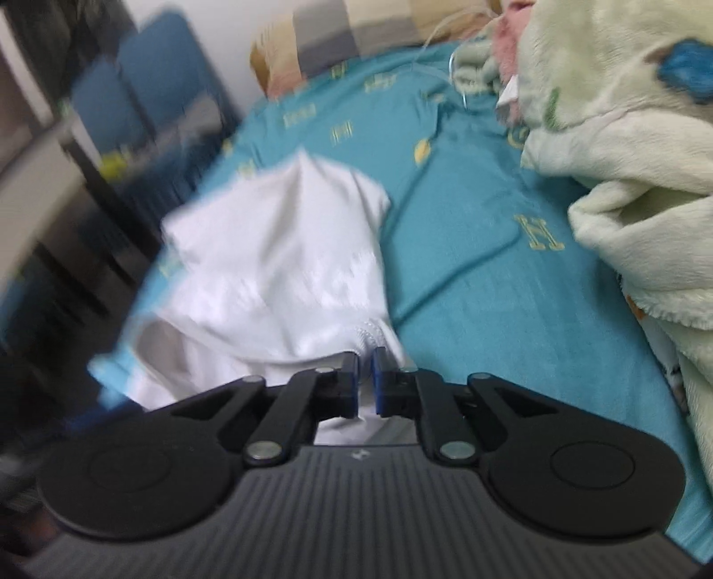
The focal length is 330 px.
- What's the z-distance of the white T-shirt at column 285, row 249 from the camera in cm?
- 29.1 cm
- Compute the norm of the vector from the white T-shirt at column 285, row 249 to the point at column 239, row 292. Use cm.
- 5.6 cm
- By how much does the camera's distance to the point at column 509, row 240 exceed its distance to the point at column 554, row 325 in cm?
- 6.3 cm
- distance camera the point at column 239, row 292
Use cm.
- 27.7 cm
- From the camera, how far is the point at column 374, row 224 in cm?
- 31.2 cm
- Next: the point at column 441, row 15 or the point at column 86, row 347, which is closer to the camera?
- The point at column 441, row 15
